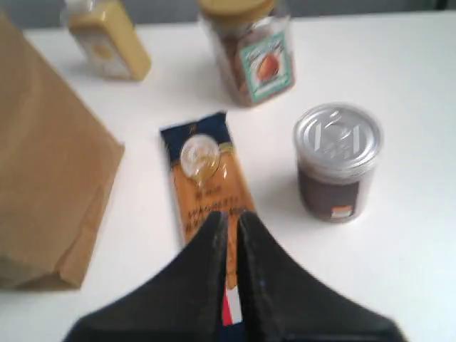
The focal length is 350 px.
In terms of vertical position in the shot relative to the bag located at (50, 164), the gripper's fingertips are further down.
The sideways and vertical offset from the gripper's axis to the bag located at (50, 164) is 0.17 m to the left and 0.05 m down.
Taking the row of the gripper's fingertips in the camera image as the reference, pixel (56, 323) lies below it.
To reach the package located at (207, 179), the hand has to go left.
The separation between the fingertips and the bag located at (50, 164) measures 0.29 m.
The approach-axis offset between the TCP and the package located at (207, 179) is 0.28 m.
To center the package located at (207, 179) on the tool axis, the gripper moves 0.02 m to the left and 0.10 m down.
